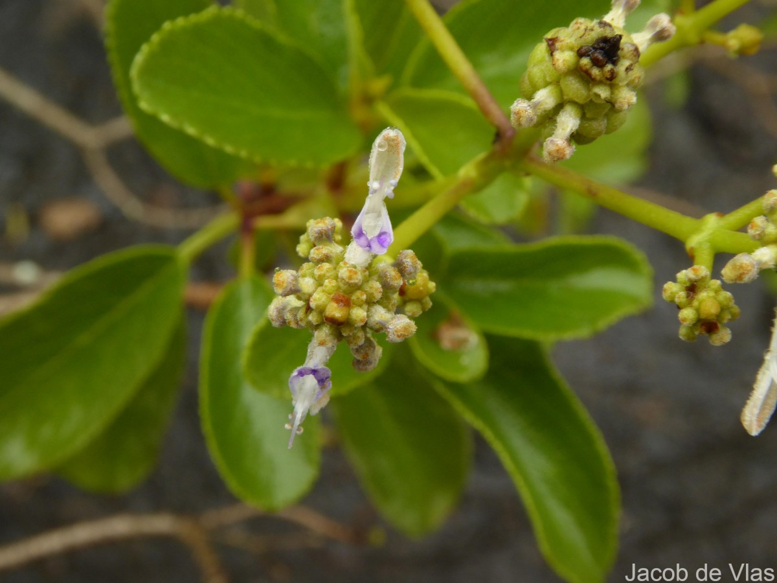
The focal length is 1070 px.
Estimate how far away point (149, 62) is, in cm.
8.7
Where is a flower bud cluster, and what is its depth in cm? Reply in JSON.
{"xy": [349, 295], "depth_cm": 6.6}
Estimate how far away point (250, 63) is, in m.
0.094
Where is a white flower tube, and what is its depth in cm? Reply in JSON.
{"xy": [374, 205], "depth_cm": 6.7}
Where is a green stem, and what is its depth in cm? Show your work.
Pixel: (614, 199)
Edges: (520, 162), (694, 230)
Size in the image = √((694 - 520)² + (230 - 162)²) = 187 px
Real size ≈ 1.2 cm
Distance = focal length × real size / size in the image = 1070 × 1.2 / 187 = 6.9 cm
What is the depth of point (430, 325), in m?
0.097
